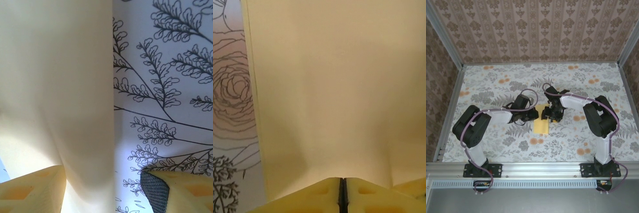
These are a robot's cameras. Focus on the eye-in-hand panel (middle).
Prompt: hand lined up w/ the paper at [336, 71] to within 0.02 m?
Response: Nope.

